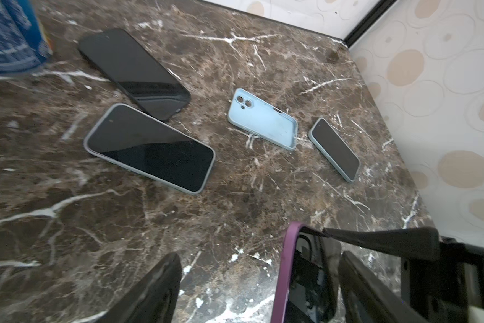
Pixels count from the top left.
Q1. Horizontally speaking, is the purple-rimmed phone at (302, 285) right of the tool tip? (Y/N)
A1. Y

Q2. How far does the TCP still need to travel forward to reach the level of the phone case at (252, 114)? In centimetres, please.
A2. Approx. 30.1 centimetres.

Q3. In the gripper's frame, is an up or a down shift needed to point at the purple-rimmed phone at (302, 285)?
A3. The gripper should go down.

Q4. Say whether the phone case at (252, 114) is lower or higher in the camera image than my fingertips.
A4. The phone case at (252, 114) is higher in the camera image.

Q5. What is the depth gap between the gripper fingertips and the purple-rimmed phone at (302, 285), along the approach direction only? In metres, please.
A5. Looks like 0.010 metres.

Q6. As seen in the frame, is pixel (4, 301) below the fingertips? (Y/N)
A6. Y.

